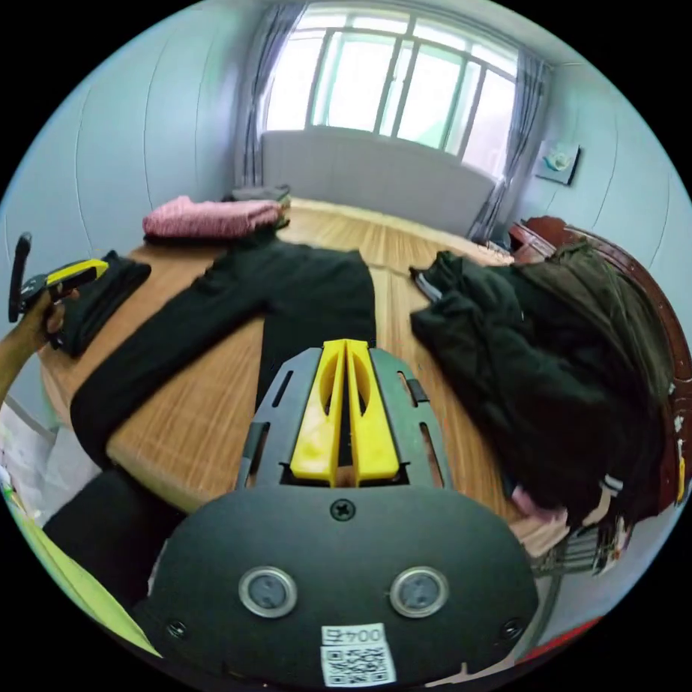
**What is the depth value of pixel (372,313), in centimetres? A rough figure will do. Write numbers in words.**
Forty-eight centimetres

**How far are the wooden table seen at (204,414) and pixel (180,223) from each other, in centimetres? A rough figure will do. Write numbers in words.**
Seventy-eight centimetres

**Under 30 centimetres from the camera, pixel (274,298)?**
No

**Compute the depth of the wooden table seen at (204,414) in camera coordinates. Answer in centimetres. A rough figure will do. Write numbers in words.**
Twenty-eight centimetres

